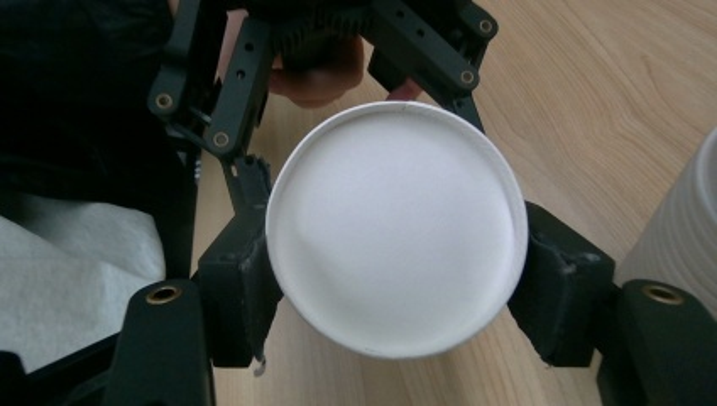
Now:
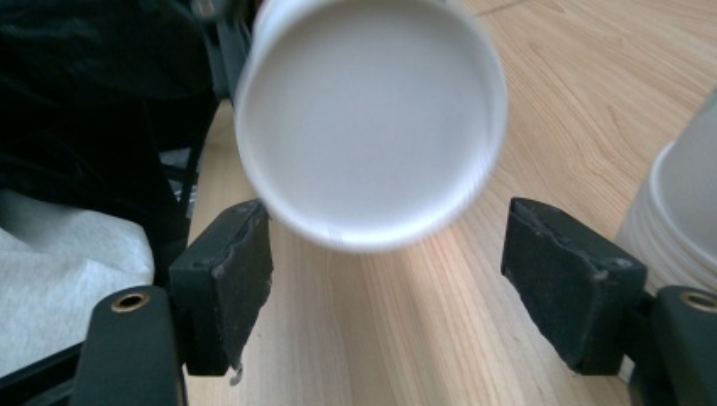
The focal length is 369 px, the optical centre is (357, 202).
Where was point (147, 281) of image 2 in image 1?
[160, 278]
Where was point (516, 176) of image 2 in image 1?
[535, 145]
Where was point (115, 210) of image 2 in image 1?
[124, 200]
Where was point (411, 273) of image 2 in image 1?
hidden
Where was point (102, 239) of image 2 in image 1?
[113, 232]
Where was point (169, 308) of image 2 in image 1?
on the gripper
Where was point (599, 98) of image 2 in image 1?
[632, 47]
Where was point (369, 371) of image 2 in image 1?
[381, 362]
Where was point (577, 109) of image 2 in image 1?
[605, 61]
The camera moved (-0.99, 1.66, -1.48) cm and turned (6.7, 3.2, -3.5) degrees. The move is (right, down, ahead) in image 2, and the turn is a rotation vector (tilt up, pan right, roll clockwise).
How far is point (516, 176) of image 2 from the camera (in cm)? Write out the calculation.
In image 1: (535, 145)
Lens distortion: small
Without the rotation = (535, 145) rotated by (-6.7, -3.2, 3.5) degrees = (510, 199)
Parallax in y = 199 − 176 = 23 px
Pixels from centre = 199 − 202 = -3 px
Depth = (focal length × move down − pixels from centre × move ahead) / parallax = (369 × 1.66 − (-3) × (-1.48)) / 23 = (612.54 − 4.44) / 23 = 608.1 / 23 = 26.4 cm
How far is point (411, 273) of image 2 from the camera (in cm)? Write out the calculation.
In image 1: hidden, so can't triangulate
Depth ≈ 23.3 cm
